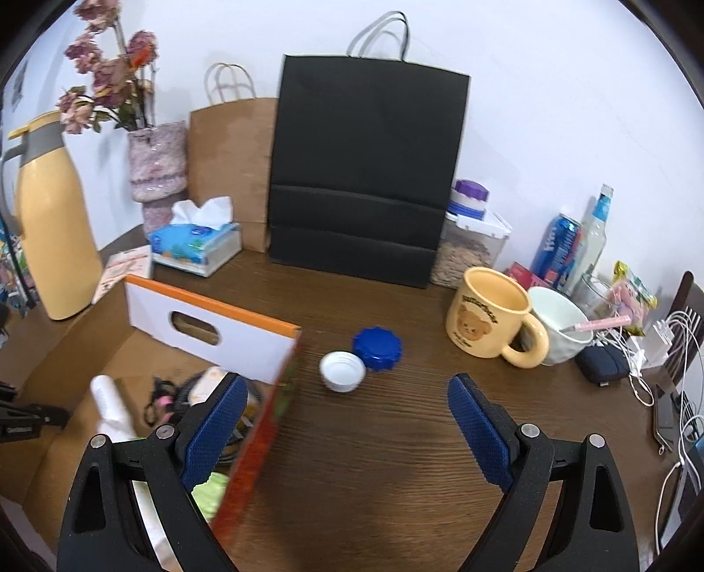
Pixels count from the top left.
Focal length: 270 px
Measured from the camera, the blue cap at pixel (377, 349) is 0.27 m away.
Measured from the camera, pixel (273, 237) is 0.39 m away.
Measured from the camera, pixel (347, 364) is 0.25 m away.
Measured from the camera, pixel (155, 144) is 0.33 m away.
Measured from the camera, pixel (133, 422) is 0.17 m away.
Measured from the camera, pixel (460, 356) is 0.30 m away.
